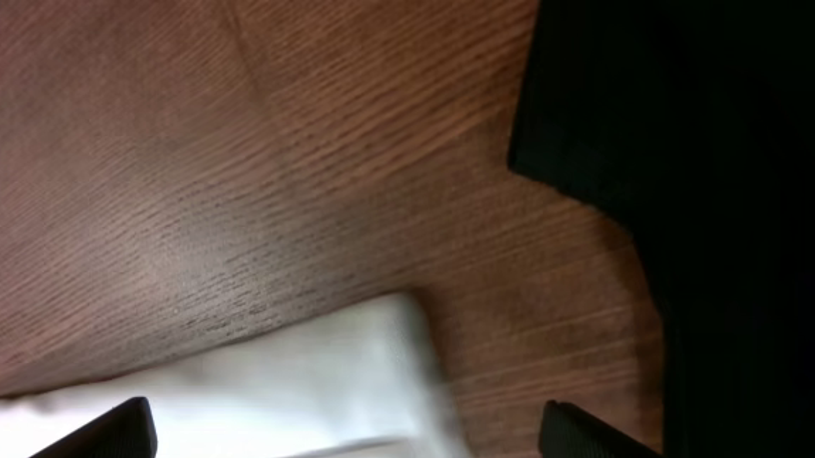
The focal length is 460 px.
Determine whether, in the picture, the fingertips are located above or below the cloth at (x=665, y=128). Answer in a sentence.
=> The fingertips appear below the cloth at (x=665, y=128) in the picture.
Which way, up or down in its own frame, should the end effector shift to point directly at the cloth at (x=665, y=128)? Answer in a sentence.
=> For pointing at the cloth at (x=665, y=128), the required vertical shift in the end effector's frame is up.
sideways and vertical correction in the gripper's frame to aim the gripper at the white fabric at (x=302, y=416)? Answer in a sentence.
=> In gripper coordinates, pointing the fingers straight at the white fabric at (x=302, y=416) calls for a shift of 21 mm to the left and 59 mm down.
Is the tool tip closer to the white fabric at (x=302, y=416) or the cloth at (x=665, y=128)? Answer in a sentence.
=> Considering the white fabric at (x=302, y=416) and the cloth at (x=665, y=128), the one nearest the gripper tips turns out to be the white fabric.
